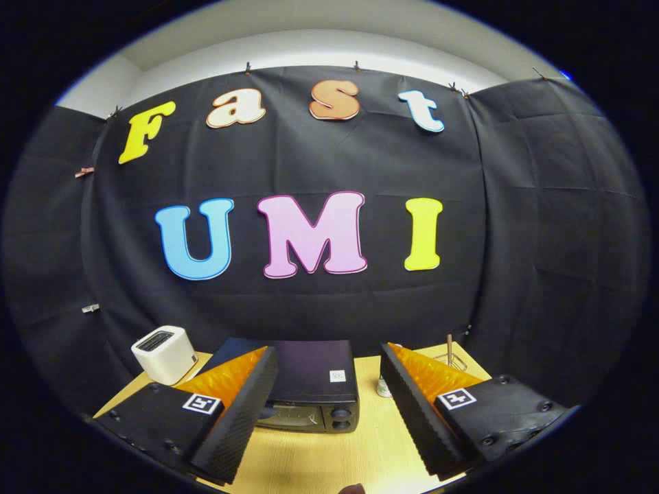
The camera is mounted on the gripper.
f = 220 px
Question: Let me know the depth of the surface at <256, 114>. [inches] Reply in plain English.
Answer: About 28.7 inches from the camera.

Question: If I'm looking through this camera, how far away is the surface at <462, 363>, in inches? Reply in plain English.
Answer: It's 20.8 inches away.

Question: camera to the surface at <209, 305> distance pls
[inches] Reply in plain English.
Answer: It's roughly 30.8 inches from the lens.

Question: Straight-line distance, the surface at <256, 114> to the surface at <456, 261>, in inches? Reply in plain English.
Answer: I get 43.2 inches.

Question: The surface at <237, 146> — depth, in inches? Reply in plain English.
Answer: 28.9 inches from the camera.

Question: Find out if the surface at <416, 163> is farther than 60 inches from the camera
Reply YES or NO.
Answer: NO

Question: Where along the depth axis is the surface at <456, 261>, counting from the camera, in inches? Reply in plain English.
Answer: About 34.0 inches from the camera.

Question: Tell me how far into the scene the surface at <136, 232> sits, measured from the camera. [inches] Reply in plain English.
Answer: Roughly 27.7 inches.

